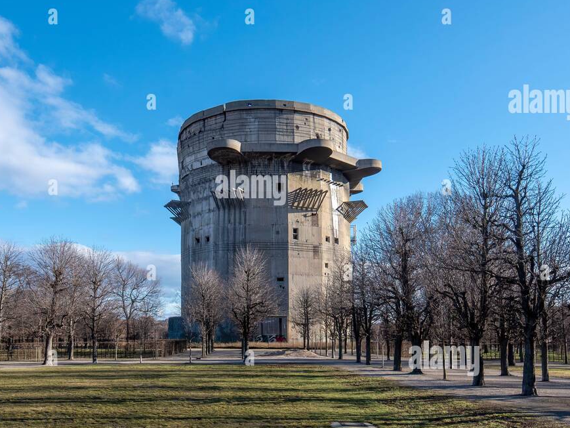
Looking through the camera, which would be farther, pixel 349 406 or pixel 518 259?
pixel 518 259

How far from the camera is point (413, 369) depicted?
34.8m

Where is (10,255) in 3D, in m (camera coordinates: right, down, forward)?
(-30.31, 4.54, 55.61)

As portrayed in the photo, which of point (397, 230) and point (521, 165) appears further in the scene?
point (397, 230)

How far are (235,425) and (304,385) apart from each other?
11.8m

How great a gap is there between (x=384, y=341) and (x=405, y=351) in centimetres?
1435

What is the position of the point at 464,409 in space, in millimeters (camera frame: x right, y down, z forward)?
(5882, 6446, 17497)

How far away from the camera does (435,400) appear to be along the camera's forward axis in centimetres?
2011

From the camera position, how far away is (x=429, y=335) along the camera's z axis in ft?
127

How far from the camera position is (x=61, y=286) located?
1742 inches

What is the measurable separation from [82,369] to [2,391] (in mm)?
15445

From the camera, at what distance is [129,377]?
28074 mm

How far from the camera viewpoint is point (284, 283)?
78504 millimetres

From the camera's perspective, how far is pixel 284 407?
16.5 metres

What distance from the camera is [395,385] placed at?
84.1ft

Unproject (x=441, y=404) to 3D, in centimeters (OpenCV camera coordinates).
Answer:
(551, 677, 1883)

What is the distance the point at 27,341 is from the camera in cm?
6724

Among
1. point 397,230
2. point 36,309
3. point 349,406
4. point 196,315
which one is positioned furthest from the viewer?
point 196,315

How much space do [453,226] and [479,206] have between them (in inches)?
122

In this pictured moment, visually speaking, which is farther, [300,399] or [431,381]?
[431,381]

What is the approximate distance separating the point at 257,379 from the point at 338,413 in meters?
12.2

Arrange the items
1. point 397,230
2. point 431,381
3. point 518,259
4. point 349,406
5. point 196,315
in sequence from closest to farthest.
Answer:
point 349,406 → point 518,259 → point 431,381 → point 397,230 → point 196,315

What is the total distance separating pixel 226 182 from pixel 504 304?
54.1 meters
